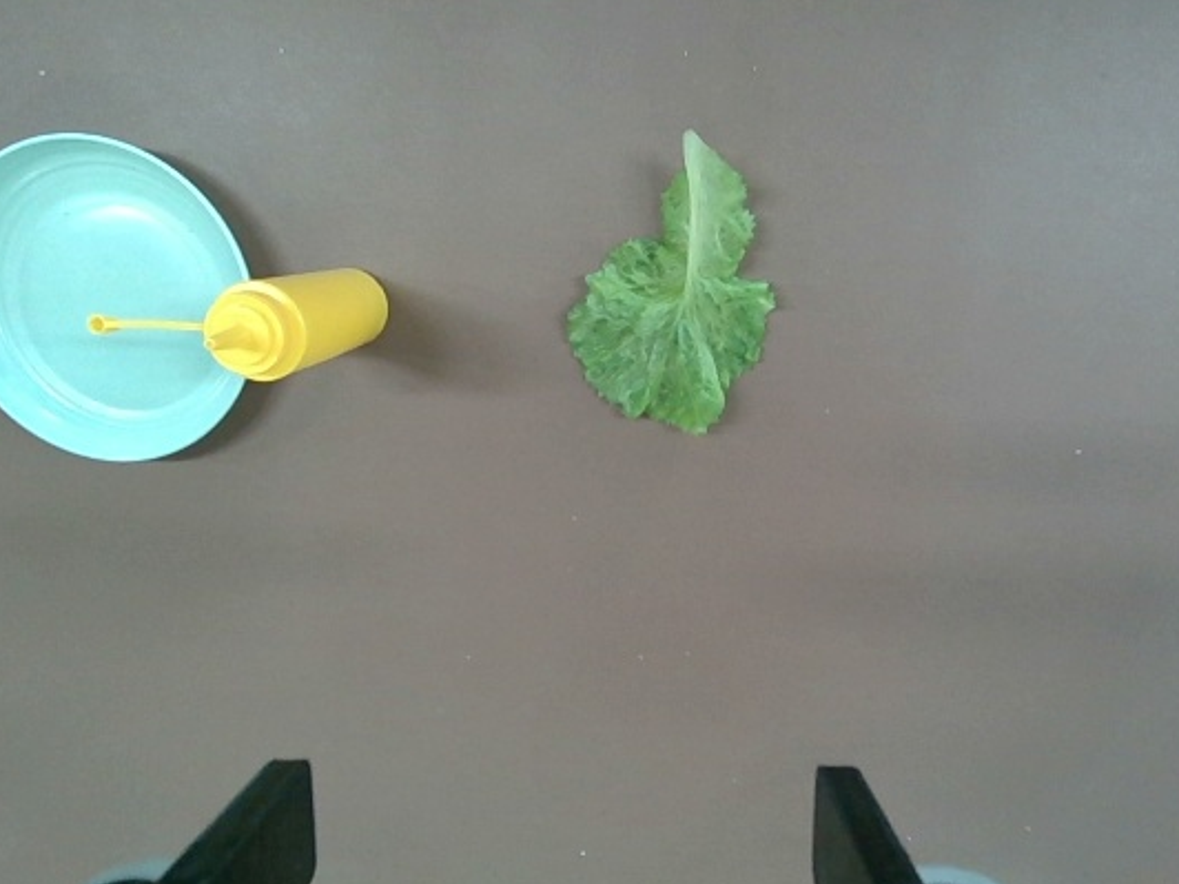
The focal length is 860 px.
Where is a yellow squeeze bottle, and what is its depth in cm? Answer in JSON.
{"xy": [302, 322], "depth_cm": 41.4}
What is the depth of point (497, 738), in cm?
62.2
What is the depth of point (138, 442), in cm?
55.2
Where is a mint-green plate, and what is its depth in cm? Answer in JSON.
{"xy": [47, 362], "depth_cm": 55.3}
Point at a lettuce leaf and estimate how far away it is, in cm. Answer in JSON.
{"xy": [679, 306], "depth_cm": 51.6}
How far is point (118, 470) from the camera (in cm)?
57.9
